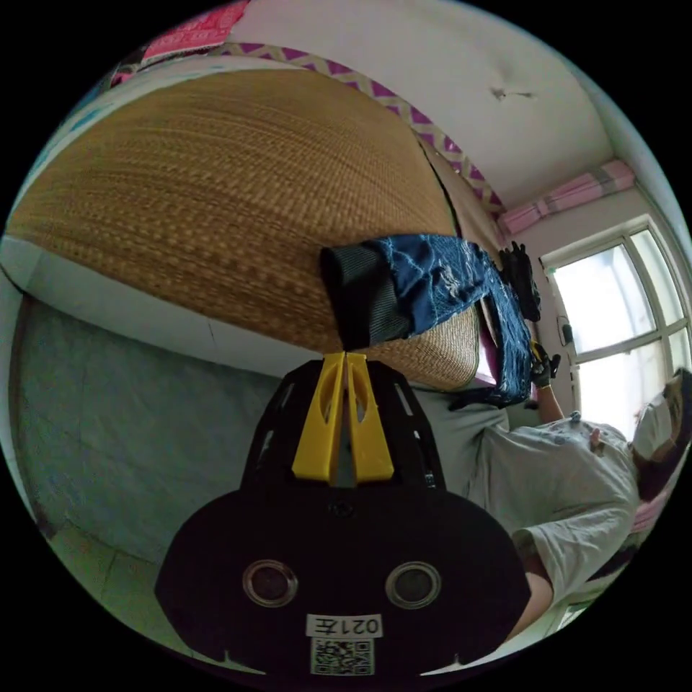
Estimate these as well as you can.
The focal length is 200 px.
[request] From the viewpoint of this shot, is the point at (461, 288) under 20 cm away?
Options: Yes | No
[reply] No
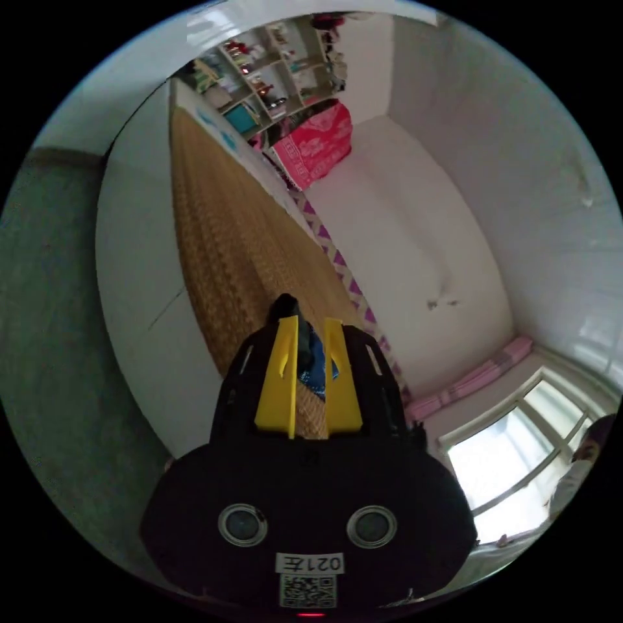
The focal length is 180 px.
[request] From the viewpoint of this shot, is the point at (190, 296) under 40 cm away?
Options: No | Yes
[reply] Yes
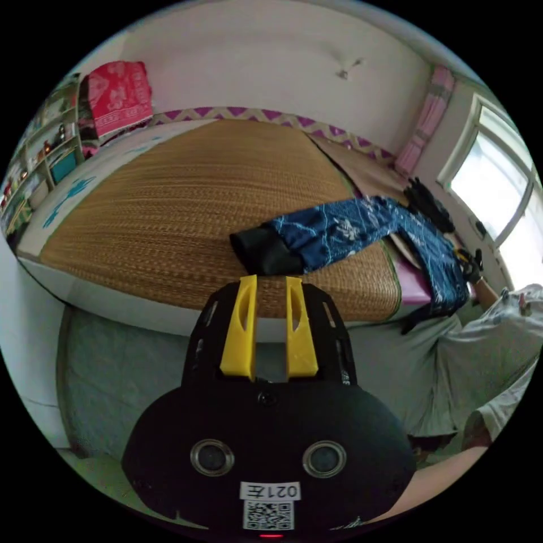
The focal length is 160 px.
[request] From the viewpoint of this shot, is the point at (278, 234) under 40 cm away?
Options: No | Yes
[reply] Yes
